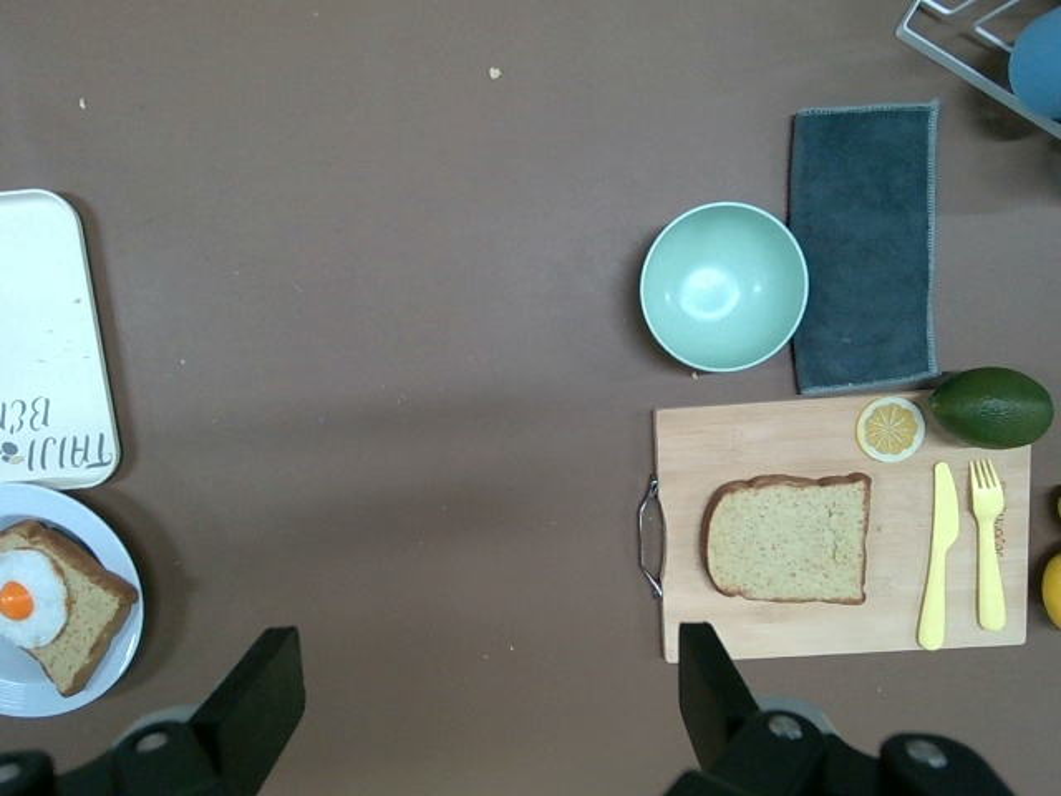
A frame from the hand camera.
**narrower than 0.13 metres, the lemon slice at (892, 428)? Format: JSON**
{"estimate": true}

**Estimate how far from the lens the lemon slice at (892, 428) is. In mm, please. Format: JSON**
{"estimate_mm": 557}

